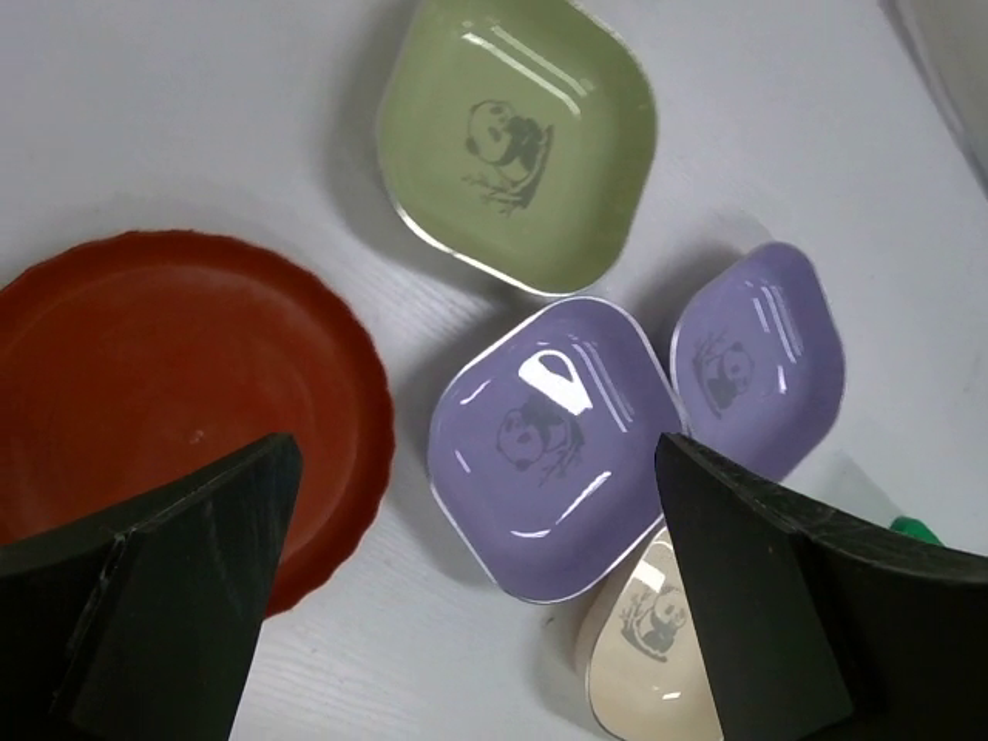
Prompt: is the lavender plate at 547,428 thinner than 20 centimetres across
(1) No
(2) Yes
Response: (2)

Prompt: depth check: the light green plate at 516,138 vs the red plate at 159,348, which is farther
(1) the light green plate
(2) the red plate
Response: (1)

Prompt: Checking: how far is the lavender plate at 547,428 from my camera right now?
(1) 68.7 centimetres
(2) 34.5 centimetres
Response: (2)

